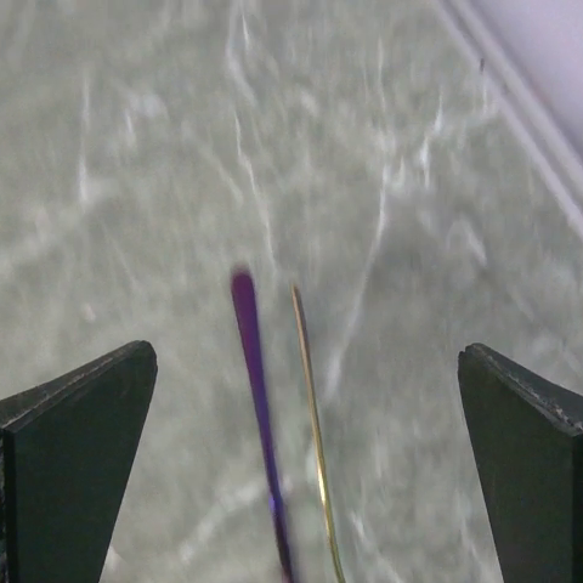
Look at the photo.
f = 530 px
(1) How far is the purple fork near <243, 292> from me, looking through this camera? No need to be exact.
Solution: Around 276mm.
(2) Tell me whether the purple fork near <243, 292> is left or right of the end effector.
Solution: Left.
